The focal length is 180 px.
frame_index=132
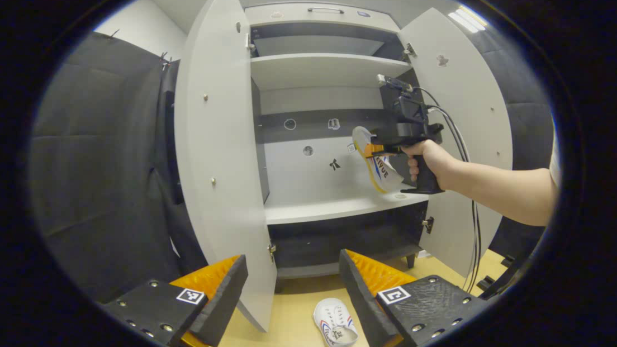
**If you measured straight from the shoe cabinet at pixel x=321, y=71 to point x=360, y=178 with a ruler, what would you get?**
I'd say 47.4 centimetres.

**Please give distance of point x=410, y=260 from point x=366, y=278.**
Best guess: 55.6 centimetres.

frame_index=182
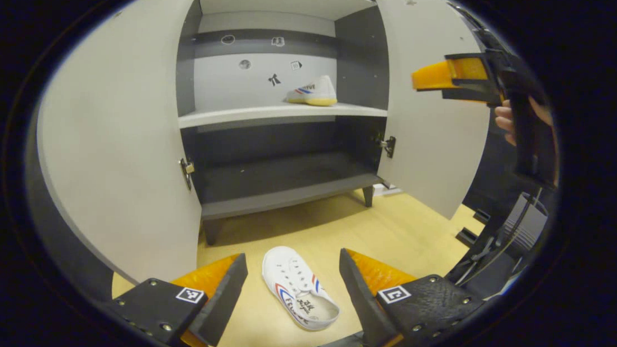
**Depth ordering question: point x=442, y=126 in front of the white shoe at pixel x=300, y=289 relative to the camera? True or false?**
False.

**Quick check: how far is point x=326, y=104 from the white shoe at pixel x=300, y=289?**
Roughly 40.3 centimetres in a straight line.

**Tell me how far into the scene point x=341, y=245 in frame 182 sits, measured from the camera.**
The depth is 40.0 centimetres.

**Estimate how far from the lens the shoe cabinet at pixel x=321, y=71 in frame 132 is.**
Depth: 49.4 centimetres.

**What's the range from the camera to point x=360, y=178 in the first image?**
Depth: 69.5 centimetres.

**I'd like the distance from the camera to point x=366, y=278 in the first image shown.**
The camera is 9.7 centimetres from point x=366, y=278 in the first image shown.

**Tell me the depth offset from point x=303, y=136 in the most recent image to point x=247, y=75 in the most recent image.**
Close to -14.6 centimetres.

